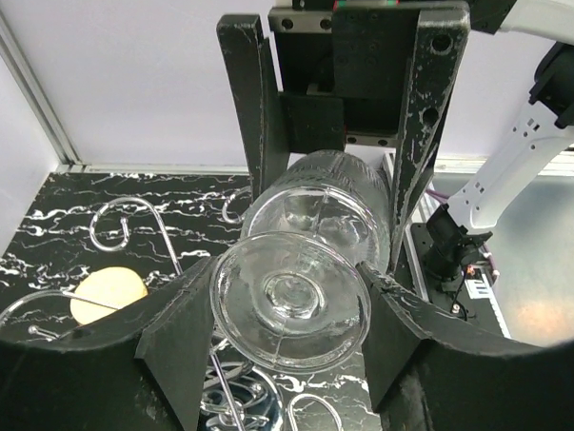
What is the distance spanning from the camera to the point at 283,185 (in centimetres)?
16.5

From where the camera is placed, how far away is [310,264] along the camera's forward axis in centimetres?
12.7

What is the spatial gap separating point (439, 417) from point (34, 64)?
2.837 ft

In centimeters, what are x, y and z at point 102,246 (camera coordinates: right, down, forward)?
(-34.1, 5.8, 68.4)

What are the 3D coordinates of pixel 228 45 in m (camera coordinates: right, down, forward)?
(-0.029, -0.084, 0.185)

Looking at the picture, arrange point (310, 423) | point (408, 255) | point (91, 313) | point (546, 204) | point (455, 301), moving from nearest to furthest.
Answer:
point (310, 423) < point (91, 313) < point (455, 301) < point (408, 255) < point (546, 204)

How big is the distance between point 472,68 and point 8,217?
0.922m

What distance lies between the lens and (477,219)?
533 mm

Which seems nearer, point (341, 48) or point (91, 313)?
point (341, 48)

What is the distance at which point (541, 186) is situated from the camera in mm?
835

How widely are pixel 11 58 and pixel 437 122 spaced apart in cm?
78.3

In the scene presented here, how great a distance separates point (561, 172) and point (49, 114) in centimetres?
114.6

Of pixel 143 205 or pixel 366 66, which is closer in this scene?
pixel 366 66

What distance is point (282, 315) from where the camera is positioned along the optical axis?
0.443 feet

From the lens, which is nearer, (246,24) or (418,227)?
(246,24)

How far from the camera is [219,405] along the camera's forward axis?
1.680ft

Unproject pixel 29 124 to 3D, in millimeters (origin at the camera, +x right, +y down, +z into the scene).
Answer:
(-513, -182, 741)

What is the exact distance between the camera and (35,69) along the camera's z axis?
704 mm

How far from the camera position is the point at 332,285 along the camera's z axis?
0.128 metres

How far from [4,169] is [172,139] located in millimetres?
316

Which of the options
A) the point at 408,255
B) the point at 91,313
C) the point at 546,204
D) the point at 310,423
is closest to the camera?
the point at 310,423

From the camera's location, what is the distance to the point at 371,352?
0.114 metres

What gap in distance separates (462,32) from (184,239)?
0.621m
